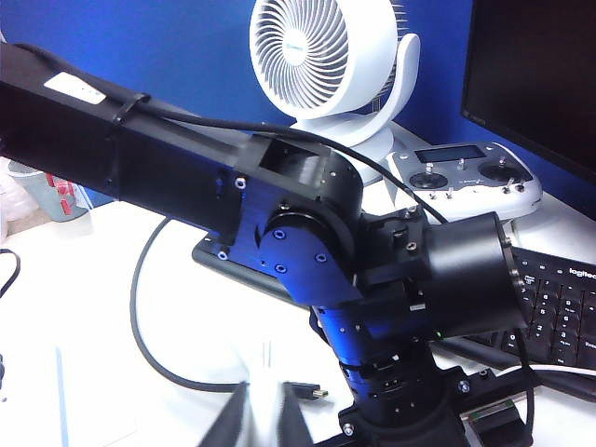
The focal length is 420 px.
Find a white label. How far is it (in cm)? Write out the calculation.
Location: (62, 83)
Edge pixels: (51, 78), (105, 98)
Size in pixels = √((105 − 51)² + (98 − 78)²) = 58 px
Real size ≈ 2.8 cm
Distance from the camera = focal length × real size ÷ size in pixels = 420 × 2.8 ÷ 58 = 20.3 cm
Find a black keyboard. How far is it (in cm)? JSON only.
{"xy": [560, 291], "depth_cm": 41.0}
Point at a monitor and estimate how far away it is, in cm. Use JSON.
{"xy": [531, 67], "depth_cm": 37.9}
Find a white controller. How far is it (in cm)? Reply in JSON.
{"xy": [470, 179], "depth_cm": 52.1}
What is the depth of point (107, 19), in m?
0.611
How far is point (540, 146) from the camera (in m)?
0.407
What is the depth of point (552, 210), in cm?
54.7
